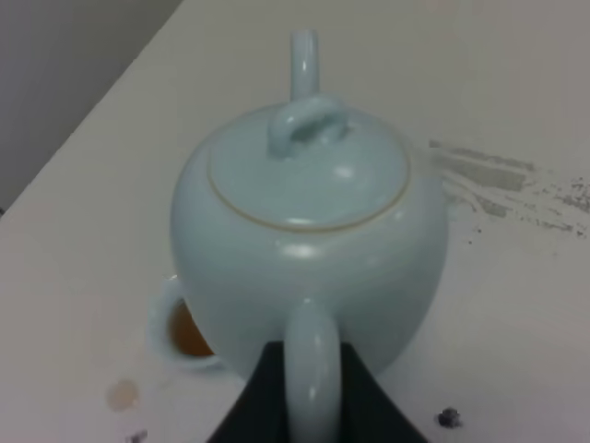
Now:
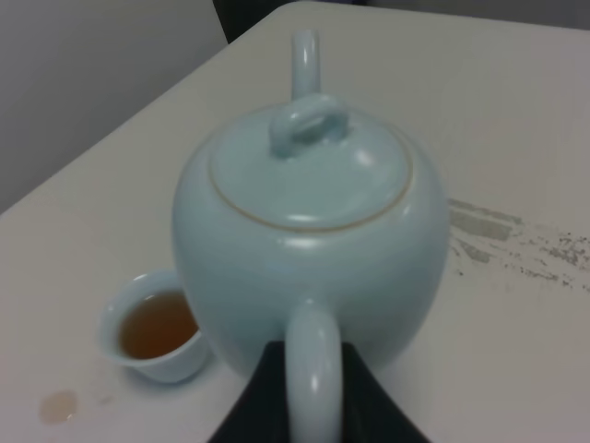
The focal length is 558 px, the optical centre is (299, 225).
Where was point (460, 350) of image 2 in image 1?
[483, 310]
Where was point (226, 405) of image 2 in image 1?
on the gripper
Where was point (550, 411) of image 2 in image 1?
[569, 364]
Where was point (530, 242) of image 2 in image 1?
[544, 190]
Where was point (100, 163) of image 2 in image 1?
[103, 133]
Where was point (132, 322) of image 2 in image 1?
[178, 319]
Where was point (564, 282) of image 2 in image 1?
[578, 233]
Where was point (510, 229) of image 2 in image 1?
[523, 177]
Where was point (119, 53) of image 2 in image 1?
out of view
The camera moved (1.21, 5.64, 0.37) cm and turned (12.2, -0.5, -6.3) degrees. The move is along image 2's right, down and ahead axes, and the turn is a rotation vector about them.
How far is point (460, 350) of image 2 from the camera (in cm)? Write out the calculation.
In image 1: (483, 310)
Lens distortion: small
Without the rotation = (483, 310) rotated by (-12.2, 0.5, 6.3) degrees = (482, 460)
Disparity in y = 460 − 350 = 110 px
Pixels from centre = 460 − 225 = 235 px
Depth = (focal length × move down − pixels from centre × move ahead) / disparity = (558 × 5.64 − 235 × 0.37) / 110 = (3147.12 − 86.95) / 110 = 3060.17 / 110 = 27.8 cm
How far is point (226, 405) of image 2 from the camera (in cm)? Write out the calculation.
In image 1: it moves with the camera, so can't triangulate
Estimated depth ≈ 9.2 cm
